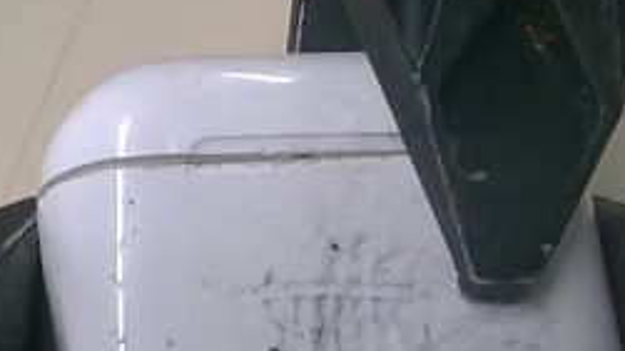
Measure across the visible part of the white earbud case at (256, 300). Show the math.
Physical size ≈ 4.9 cm
Endpoints: (52, 308), (609, 288)
Apparent size = √((609 - 52)² + (308 - 288)²) = 557 px
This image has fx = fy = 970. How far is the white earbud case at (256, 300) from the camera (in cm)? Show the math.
Depth = focal length × physical size / apparent size = 970 × 4.9 / 557 = 8.5 cm
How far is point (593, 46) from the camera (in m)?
0.080
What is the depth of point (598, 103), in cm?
7.9
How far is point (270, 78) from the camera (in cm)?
9.0
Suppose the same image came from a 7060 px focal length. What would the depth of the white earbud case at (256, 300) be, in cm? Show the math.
Depth = focal length × physical size / apparent size = 7060 × 4.9 / 557 = 62.1 cm
